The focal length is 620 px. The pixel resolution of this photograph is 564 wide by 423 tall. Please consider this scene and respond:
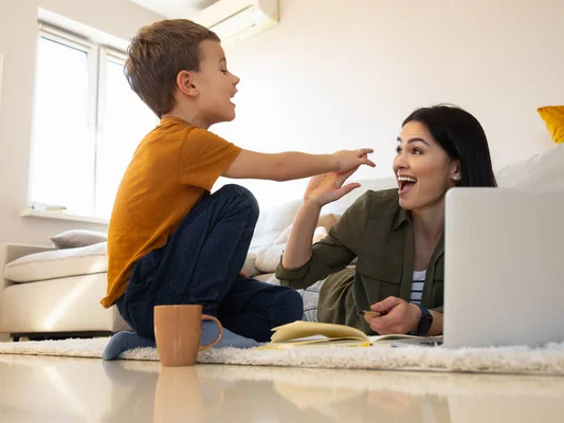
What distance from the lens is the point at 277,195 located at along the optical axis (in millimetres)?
4410

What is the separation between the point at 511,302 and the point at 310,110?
3.44 m

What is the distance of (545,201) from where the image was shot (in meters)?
0.91

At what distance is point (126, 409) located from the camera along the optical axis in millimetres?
606

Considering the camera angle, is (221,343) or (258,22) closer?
(221,343)

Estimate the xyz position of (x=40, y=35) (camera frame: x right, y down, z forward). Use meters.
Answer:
(-1.78, -1.30, 4.53)

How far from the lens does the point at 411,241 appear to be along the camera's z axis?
1560 millimetres

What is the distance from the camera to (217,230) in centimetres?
134

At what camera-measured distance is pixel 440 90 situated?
350cm

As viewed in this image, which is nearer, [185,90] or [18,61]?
[185,90]

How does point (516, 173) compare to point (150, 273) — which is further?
point (516, 173)

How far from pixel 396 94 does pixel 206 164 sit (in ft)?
8.54

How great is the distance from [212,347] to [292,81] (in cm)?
337

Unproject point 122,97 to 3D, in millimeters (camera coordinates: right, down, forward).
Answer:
(-1325, -943, 5101)

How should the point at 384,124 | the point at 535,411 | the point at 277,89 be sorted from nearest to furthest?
1. the point at 535,411
2. the point at 384,124
3. the point at 277,89

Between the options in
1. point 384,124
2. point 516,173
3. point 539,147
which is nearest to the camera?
point 516,173

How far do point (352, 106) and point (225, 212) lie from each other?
9.11 ft

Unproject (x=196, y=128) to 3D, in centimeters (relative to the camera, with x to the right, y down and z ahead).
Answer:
(-20, -19, 140)

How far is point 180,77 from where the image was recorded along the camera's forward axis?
1.57 m

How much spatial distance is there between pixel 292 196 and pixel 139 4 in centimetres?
217

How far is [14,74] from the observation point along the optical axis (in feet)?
13.6

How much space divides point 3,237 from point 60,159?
0.85 metres

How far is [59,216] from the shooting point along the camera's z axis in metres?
4.24
